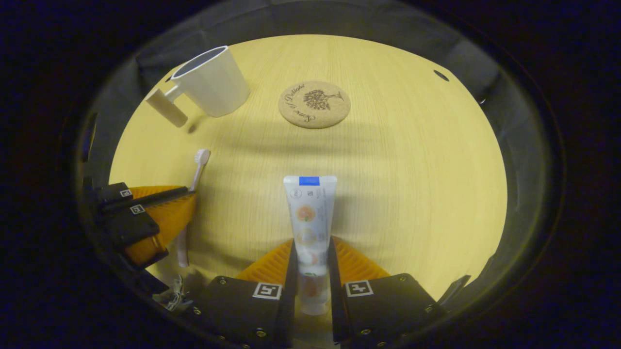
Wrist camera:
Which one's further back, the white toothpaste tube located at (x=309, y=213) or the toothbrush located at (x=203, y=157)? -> toothbrush
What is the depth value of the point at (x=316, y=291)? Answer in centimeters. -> 11.3
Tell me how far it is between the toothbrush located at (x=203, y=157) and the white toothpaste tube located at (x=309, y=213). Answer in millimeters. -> 143
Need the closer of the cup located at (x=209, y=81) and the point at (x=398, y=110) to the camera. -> cup located at (x=209, y=81)
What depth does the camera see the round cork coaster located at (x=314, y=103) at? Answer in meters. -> 0.166
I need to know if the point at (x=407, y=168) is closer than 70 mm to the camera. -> Nope
